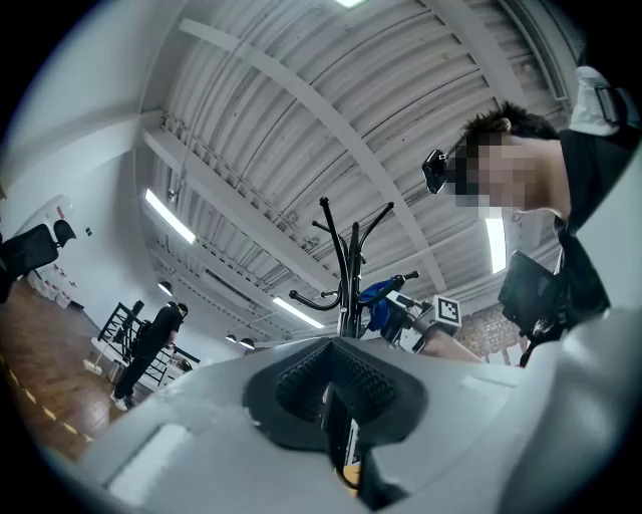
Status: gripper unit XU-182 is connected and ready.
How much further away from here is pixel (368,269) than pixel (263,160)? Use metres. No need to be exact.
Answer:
0.9
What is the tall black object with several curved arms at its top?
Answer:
A coat rack
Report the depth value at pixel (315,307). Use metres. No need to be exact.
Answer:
0.3
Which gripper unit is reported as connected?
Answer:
XU-182
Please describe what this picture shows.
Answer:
A fisheye view of a large indoor workspace shows a person with a pixelated face leaning in on the right, a black stand with curved arms in the centre, and another person standing in the background on the left.
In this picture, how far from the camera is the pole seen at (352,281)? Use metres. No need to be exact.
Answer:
0.4
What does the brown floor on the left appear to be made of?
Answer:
Wood
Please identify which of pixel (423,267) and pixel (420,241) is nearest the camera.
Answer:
pixel (420,241)
